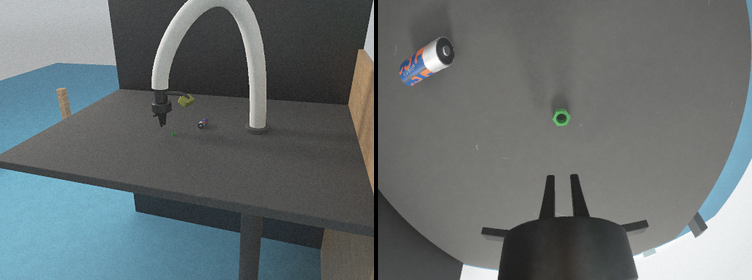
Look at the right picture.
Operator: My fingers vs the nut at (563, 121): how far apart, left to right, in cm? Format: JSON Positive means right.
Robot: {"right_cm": 0.2}
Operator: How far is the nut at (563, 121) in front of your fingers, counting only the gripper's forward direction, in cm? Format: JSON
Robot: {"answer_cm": 2.7}
